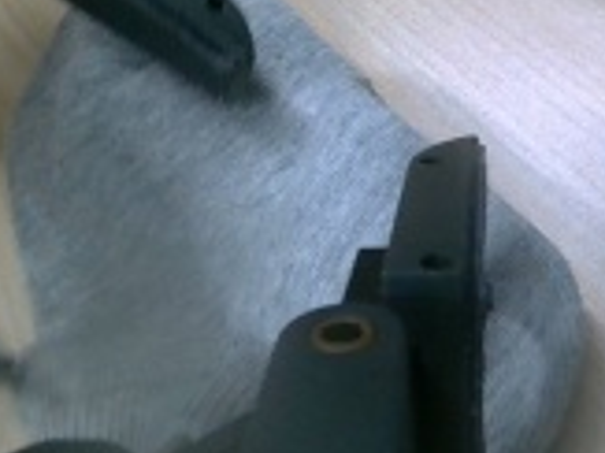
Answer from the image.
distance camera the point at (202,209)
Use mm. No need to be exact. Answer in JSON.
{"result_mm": 142}

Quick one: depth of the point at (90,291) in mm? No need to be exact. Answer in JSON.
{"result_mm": 152}

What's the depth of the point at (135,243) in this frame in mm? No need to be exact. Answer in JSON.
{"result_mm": 150}

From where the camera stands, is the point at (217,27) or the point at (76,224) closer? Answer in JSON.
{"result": "point at (217,27)"}

